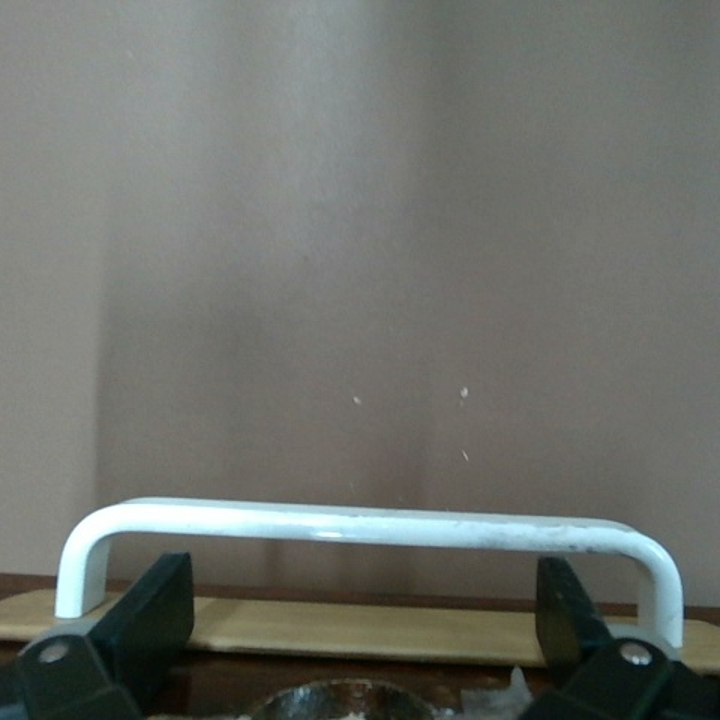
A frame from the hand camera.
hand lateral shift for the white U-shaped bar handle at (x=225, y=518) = 36 mm left.
